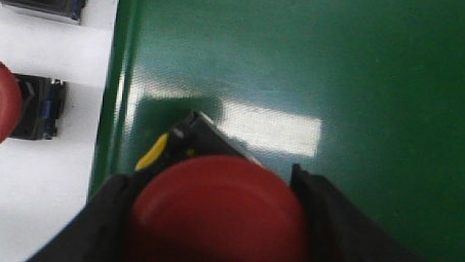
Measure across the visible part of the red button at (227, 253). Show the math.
Physical span ≈ 3.7 cm
Opposite edges: (126, 253), (306, 253)
Apparent span = 306 - 126 = 180 px
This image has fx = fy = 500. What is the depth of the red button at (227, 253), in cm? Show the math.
Depth = focal length × physical span / apparent span = 500 × 3.7 / 180 = 10.3 cm
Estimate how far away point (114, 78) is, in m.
0.192
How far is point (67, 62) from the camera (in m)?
0.258
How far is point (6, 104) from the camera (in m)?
0.181
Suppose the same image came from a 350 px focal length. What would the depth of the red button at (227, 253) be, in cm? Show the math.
Depth = focal length × physical span / apparent span = 350 × 3.7 / 180 = 7.2 cm
